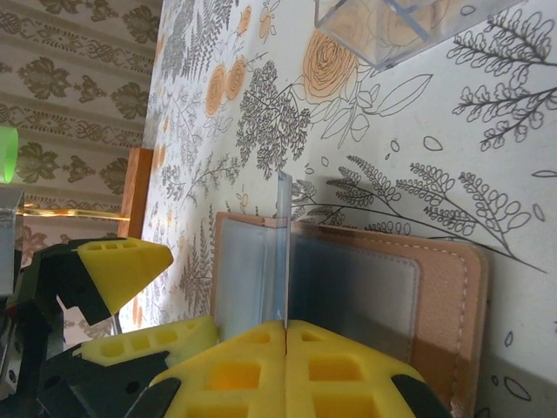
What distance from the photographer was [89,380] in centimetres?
13.2

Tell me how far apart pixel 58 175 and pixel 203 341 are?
56.4 cm

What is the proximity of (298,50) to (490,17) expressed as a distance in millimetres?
95

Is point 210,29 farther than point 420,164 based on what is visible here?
Yes

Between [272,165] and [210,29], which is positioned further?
[210,29]

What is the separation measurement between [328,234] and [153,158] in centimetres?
40.0

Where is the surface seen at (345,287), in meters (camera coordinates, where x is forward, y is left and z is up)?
(0.106, -0.020, -0.025)

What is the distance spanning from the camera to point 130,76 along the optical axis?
627mm

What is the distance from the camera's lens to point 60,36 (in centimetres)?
57.0

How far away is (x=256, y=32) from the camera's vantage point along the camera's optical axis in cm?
20.9

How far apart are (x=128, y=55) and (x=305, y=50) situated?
58.7 centimetres

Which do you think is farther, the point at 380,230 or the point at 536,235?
the point at 380,230

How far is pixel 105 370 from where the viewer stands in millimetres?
136

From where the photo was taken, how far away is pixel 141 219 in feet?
1.565

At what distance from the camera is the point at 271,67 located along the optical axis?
18.5 cm

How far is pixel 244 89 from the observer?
0.213 m

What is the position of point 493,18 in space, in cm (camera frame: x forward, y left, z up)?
(8.3, -5.2, 4.7)

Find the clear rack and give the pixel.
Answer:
[409, 26]
